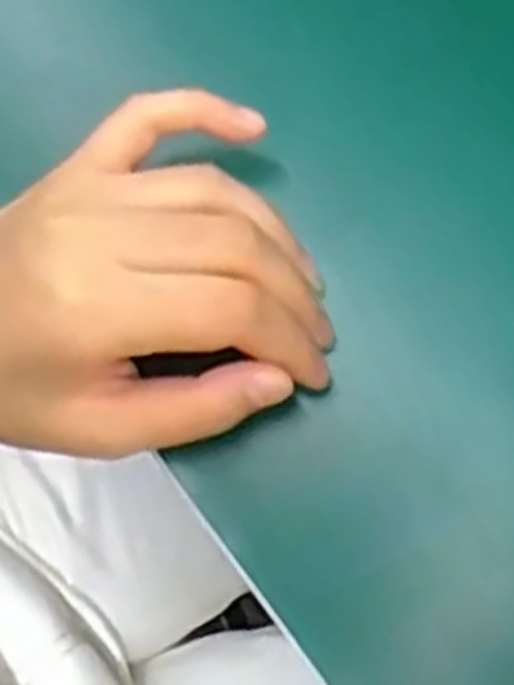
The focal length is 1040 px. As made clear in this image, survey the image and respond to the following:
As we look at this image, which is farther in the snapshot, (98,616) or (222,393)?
(98,616)

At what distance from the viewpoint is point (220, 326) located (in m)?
0.266

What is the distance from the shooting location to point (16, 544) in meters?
0.466

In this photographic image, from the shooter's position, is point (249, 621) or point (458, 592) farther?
point (249, 621)

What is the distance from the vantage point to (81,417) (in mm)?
283

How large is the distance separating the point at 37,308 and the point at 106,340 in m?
0.019

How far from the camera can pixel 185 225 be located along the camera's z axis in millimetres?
272

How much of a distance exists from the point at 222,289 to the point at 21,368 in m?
0.054

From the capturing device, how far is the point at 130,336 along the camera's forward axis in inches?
10.33

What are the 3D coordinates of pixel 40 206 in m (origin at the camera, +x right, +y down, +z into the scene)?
(-0.057, -0.036, 0.279)

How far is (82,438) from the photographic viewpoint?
0.937ft

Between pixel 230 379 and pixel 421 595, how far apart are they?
0.170m

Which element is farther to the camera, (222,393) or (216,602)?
(216,602)

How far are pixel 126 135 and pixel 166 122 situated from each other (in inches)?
0.46

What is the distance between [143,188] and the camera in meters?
0.279

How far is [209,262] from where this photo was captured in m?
0.268

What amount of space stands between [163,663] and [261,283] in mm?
313

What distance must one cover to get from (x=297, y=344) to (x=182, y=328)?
0.111 feet

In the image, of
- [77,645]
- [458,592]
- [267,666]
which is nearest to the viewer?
[458,592]

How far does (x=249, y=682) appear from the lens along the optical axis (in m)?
0.500

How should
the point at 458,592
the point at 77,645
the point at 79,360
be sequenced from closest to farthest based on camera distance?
the point at 79,360 < the point at 458,592 < the point at 77,645

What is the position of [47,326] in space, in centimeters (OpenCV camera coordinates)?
(-5.1, -0.4, 25.9)

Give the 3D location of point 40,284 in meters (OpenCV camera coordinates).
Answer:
(-0.053, -0.015, 0.264)
